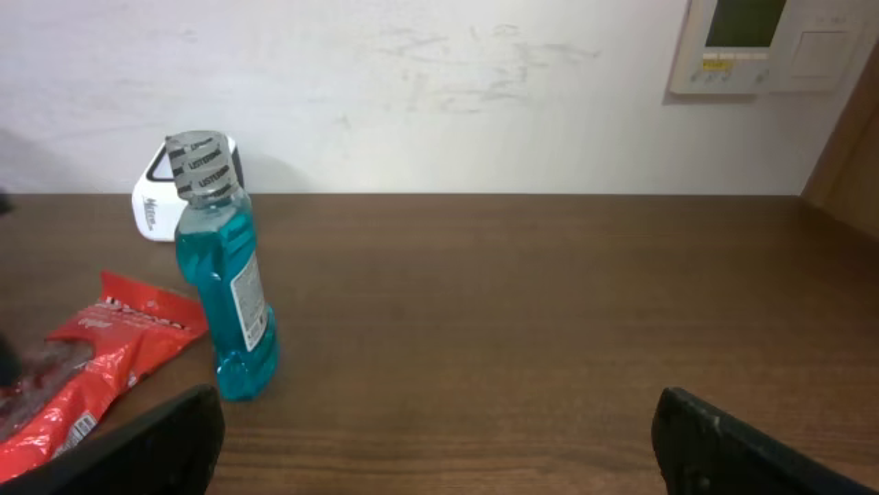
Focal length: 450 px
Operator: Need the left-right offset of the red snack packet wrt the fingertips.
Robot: 21.5 cm left
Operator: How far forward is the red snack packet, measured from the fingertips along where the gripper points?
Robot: 19.9 cm
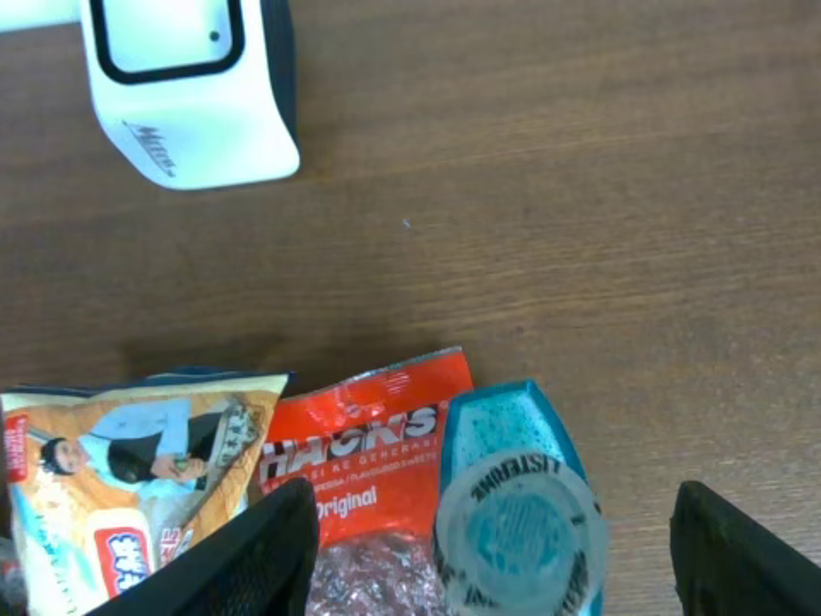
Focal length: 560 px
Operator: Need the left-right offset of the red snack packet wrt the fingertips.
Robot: 6.3 cm left
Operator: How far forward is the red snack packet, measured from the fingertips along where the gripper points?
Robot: 13.0 cm
